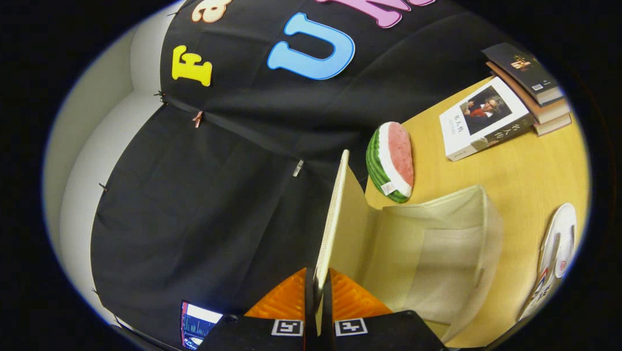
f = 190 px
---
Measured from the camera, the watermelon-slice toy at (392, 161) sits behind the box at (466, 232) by 9.8 inches.
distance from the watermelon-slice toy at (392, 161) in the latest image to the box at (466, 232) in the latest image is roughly 11.9 inches
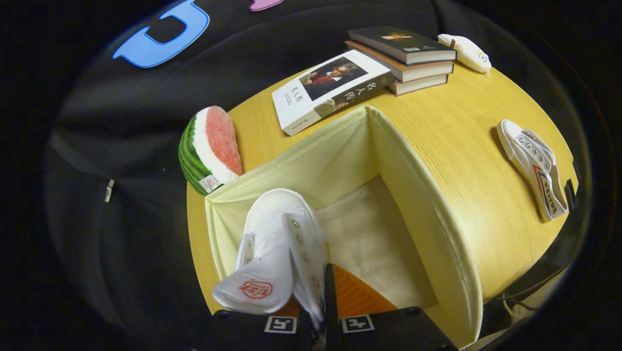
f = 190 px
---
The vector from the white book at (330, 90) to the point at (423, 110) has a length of 7.9 inches.
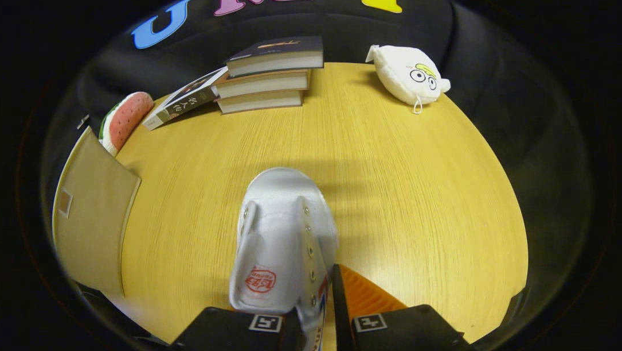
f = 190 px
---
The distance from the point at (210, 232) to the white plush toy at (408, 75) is 16.7 inches.
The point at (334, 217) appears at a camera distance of 7.5 inches.
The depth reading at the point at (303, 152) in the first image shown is 41.2 inches.
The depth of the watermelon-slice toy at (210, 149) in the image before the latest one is 14.0 inches.
